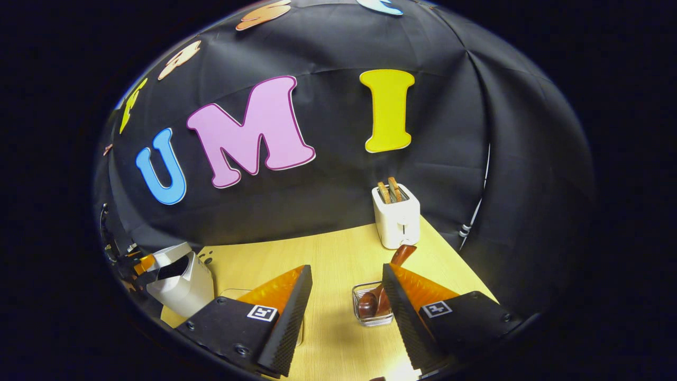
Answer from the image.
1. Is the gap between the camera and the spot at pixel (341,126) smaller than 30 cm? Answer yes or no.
no
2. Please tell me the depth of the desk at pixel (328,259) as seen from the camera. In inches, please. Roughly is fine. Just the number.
21
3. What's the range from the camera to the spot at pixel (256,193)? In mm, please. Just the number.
512
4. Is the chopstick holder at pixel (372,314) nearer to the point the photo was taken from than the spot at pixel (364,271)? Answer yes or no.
yes
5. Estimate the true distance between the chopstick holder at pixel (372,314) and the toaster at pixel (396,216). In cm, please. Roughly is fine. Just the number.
30
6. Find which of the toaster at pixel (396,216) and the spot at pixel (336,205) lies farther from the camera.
spot at pixel (336,205)
